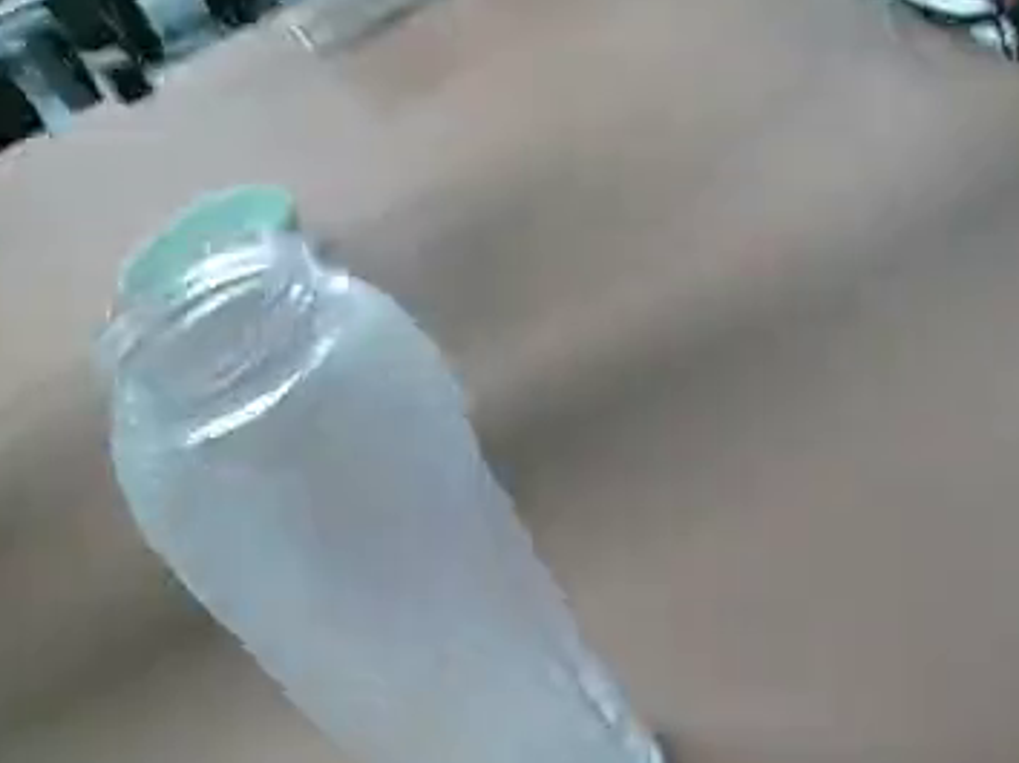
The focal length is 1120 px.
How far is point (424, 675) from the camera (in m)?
0.297
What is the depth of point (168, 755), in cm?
50.0
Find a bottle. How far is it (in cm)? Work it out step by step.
Location: (378, 560)
Edges: (268, 673), (492, 474)
Span in the image = √((492 − 268)² + (673 − 474)²) = 300 px
Real span ≈ 7.9 cm
Distance = focal length × real span / span in the image = 1120 × 7.9 / 300 = 29.5 cm
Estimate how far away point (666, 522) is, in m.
0.496
